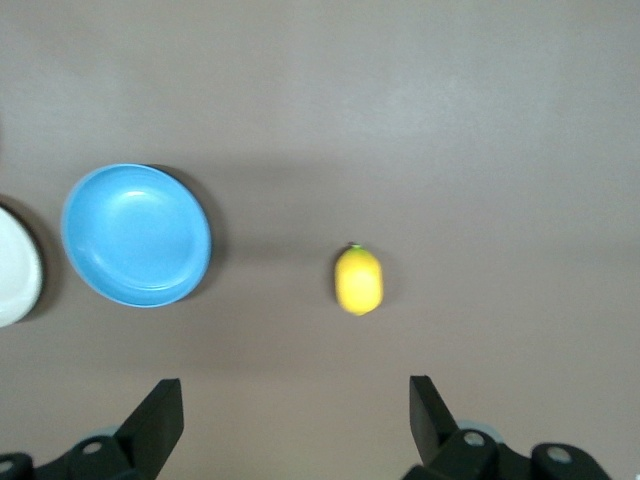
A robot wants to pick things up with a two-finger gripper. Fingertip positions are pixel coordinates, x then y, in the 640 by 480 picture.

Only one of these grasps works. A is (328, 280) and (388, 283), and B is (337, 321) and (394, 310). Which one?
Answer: A

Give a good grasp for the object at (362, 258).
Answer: [[329, 281], [387, 281]]

